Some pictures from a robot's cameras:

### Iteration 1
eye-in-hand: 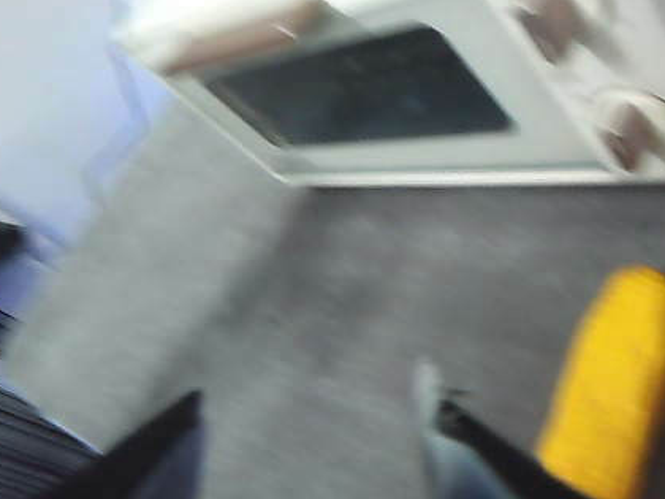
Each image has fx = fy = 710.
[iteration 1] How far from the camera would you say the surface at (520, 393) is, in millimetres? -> 376
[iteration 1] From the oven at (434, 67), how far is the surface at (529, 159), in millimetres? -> 78

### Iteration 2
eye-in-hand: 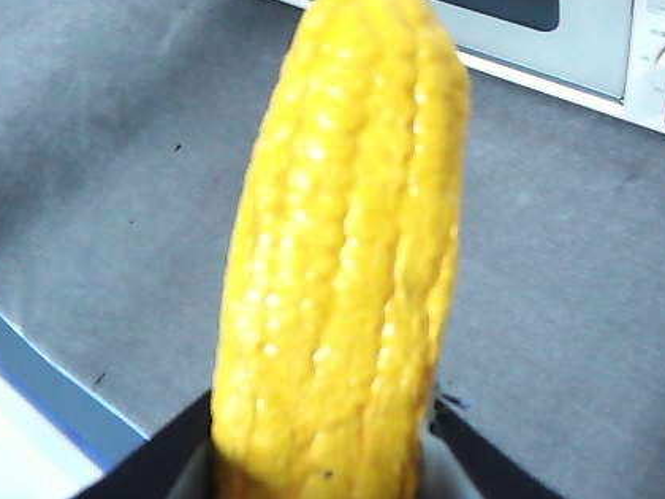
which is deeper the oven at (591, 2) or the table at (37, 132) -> table

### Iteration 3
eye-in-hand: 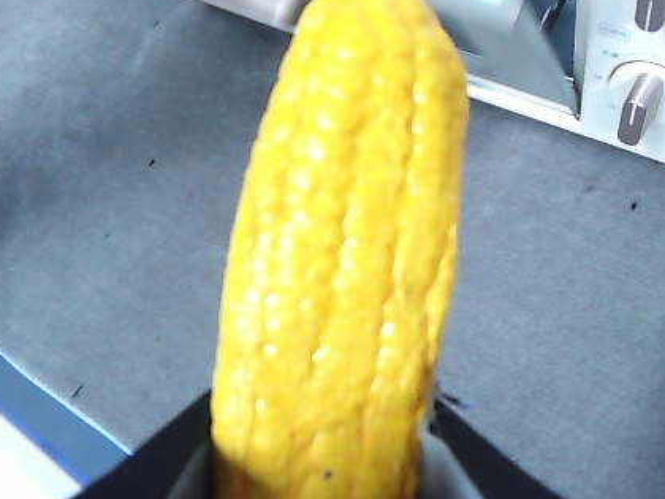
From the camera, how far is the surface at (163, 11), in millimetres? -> 545
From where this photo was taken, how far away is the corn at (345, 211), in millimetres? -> 102
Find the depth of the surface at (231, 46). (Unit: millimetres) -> 511
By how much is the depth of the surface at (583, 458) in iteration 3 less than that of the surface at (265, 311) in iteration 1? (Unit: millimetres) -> 223
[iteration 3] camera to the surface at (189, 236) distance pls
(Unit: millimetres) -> 450
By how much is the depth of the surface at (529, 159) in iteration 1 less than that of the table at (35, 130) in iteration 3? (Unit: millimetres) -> 139
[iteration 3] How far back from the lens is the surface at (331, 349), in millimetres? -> 101
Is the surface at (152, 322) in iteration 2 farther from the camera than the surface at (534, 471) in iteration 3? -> yes
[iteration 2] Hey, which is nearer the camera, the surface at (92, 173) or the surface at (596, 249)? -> surface at (596, 249)
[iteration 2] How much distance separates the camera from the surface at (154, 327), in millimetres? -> 421
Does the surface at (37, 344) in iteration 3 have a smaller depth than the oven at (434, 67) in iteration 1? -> no
